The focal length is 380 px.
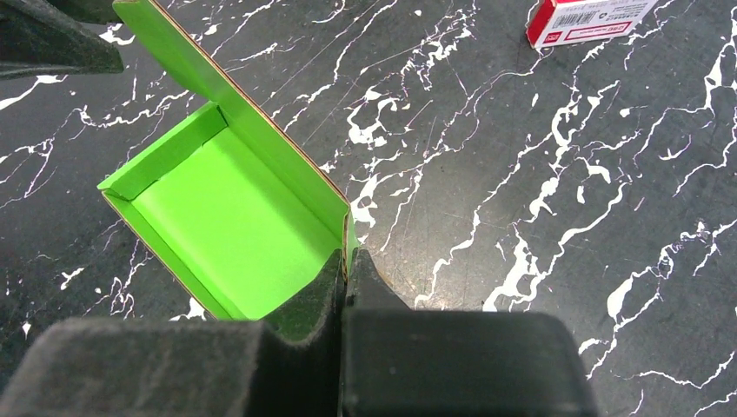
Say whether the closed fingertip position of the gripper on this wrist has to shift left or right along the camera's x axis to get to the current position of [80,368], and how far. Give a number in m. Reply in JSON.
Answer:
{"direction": "left", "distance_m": 0.016}

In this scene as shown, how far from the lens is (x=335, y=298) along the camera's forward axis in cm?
9.2

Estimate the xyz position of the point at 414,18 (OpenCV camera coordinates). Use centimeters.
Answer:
(3.2, -13.7, 26.5)

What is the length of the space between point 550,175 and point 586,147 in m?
0.032

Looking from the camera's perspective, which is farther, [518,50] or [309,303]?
[518,50]

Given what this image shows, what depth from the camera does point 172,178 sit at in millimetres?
226

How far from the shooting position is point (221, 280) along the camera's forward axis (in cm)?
21.5

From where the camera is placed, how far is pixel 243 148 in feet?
0.766

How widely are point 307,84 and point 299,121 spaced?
27 mm

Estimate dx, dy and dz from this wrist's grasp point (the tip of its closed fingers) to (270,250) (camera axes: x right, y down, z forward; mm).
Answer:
(-50, 5, 72)

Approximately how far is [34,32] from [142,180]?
95 millimetres

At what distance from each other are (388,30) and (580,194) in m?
0.168

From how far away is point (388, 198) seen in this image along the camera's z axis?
0.233 metres

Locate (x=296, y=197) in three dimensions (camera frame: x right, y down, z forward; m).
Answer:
(-0.044, -0.009, 0.228)

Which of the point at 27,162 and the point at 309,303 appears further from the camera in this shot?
the point at 27,162

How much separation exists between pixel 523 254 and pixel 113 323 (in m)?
0.223

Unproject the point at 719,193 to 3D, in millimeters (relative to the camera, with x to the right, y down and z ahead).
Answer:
(218, -12, 233)

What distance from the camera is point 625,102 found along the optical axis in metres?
0.249

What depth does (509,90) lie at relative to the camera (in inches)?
9.88

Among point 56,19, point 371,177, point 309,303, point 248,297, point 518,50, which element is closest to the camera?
point 309,303

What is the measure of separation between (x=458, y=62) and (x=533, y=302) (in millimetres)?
163

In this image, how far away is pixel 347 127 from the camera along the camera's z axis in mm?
245

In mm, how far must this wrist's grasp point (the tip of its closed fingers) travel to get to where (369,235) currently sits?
78

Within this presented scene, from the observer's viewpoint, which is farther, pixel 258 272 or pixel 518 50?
pixel 518 50

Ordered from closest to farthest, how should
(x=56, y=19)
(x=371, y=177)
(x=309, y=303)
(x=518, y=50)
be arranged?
(x=309, y=303) → (x=56, y=19) → (x=371, y=177) → (x=518, y=50)

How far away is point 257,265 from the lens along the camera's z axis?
0.716 ft

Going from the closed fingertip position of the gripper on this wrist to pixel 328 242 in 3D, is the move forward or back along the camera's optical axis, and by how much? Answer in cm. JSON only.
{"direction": "forward", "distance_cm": 7.4}
